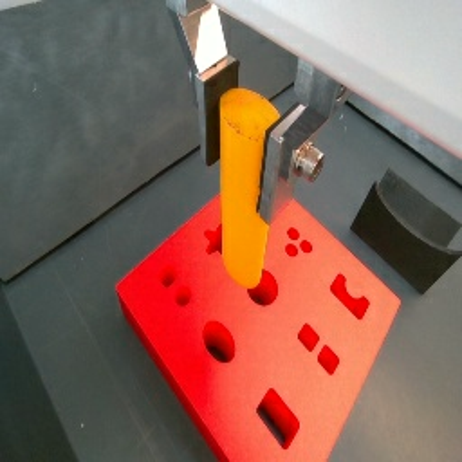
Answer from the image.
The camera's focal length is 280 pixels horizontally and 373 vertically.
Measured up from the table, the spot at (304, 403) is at 49 mm.
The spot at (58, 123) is 84 mm above the table.
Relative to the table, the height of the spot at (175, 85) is 69 mm.
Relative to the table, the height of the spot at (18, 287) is 0 mm.
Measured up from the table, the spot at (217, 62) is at 250 mm.
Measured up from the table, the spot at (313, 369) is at 49 mm.
